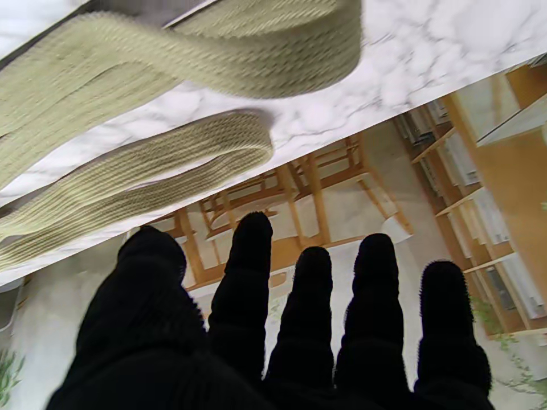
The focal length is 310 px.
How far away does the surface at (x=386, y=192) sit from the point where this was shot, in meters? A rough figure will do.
about 0.59 m
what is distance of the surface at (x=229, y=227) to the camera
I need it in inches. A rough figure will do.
about 25 in
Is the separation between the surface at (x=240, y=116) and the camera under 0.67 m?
yes
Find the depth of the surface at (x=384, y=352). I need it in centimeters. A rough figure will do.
about 10 cm
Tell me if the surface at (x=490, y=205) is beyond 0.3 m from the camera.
yes
